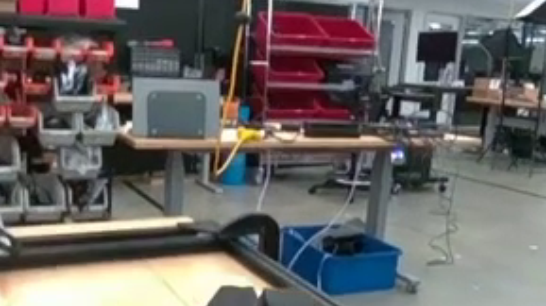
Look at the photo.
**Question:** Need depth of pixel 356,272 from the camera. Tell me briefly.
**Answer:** Pixel 356,272 sits 9.2 ft from the camera.

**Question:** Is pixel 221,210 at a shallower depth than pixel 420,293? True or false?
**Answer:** False

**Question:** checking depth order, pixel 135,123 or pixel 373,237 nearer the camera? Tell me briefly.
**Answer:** Between pixel 135,123 and pixel 373,237, the one more in the foreground is pixel 135,123.

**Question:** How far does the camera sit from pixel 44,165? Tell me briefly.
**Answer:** Looking through the camera, pixel 44,165 is about 7.3 ft away.

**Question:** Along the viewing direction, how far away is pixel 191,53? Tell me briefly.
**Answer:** Pixel 191,53 appears at a camera distance of 14.2 ft.

